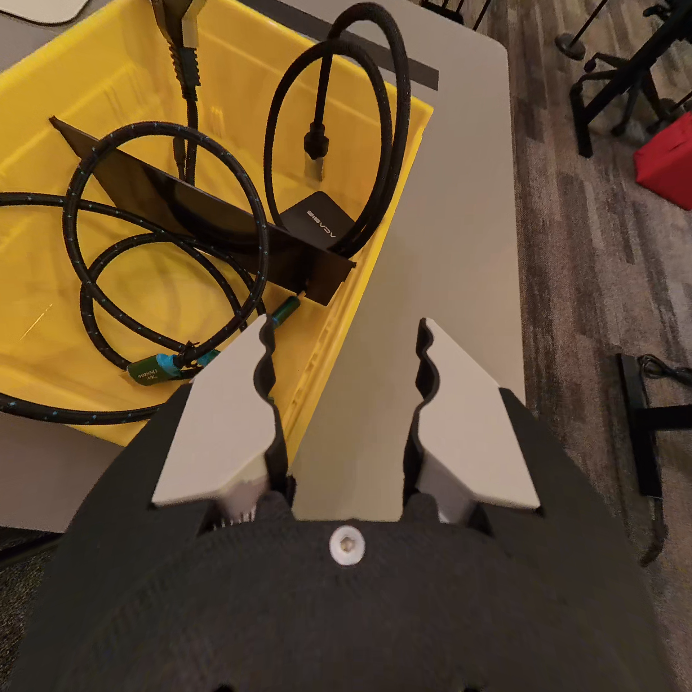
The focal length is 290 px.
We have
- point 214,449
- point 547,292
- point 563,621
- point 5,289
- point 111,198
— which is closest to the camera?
point 563,621

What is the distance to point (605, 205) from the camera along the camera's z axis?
1623 mm

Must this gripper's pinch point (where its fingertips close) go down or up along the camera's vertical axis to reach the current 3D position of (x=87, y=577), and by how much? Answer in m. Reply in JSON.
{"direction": "down", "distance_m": 0.054}

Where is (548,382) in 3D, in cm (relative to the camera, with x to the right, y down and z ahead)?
(81.2, 14.5, 116.2)

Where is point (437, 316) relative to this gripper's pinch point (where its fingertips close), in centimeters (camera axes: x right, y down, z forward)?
(9.0, -1.4, 13.6)

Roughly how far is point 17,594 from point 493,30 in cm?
342.4

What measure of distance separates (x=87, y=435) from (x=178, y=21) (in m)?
0.273

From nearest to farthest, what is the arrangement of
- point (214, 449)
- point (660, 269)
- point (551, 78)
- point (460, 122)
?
point (214, 449) < point (460, 122) < point (660, 269) < point (551, 78)

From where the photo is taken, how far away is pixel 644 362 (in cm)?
128.4

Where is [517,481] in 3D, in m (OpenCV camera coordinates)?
(0.038, 0.030, 0.064)

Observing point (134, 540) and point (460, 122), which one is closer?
point (134, 540)

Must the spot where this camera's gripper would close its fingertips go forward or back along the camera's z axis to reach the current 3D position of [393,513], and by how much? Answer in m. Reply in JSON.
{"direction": "forward", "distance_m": 0.071}

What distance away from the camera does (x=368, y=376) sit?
0.828ft

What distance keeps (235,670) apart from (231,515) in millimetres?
30

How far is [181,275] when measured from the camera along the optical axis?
241 mm

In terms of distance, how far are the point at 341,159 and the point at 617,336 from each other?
1.640 metres

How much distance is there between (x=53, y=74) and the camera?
16.4 centimetres

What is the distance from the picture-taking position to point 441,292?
11.79 inches

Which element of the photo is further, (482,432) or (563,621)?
(482,432)

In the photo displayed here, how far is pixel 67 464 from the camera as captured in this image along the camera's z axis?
0.186 meters

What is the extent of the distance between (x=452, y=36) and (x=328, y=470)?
65.8 centimetres

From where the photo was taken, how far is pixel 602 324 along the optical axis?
1.330m

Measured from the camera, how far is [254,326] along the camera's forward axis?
0.118m

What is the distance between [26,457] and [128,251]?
0.158 meters

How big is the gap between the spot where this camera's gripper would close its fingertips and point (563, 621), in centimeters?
12.7

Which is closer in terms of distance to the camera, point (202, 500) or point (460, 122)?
point (202, 500)

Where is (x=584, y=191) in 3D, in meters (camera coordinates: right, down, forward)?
(1.324, -0.859, 1.614)
